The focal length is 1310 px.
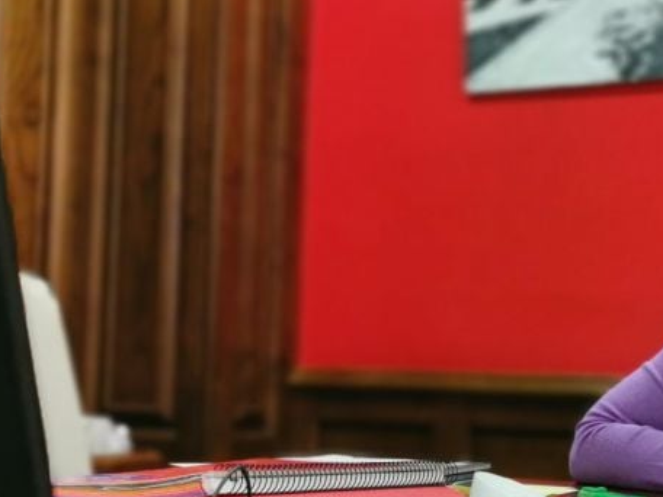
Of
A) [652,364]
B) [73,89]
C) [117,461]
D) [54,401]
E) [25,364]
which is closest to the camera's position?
[25,364]

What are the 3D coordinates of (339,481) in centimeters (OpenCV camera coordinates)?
(1, 21, 122)

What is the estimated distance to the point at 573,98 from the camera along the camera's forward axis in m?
3.09

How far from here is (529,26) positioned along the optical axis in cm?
314

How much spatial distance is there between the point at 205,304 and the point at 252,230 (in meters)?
0.24

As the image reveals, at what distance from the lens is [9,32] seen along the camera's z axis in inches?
125

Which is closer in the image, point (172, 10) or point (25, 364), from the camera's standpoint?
point (25, 364)

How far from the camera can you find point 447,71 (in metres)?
3.27

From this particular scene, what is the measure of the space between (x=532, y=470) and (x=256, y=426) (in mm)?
758

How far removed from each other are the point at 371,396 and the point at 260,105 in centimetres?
79

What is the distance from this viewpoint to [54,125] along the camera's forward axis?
3310 millimetres

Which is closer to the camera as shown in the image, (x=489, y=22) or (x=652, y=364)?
(x=652, y=364)

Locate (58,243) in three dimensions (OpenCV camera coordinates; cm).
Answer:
(-65, -1, 330)

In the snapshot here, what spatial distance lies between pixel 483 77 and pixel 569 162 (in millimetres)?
308

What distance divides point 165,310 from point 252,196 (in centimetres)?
35

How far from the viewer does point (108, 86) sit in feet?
11.2

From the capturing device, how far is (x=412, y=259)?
3292 mm

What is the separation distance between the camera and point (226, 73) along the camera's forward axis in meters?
3.27

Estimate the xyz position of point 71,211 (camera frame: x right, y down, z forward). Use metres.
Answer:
(-0.63, -0.09, 3.34)

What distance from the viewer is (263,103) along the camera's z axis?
340cm

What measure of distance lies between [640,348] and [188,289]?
1.11 metres

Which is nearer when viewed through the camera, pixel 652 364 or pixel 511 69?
pixel 652 364

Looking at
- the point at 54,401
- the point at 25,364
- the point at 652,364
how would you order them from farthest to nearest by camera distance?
the point at 54,401 > the point at 652,364 > the point at 25,364
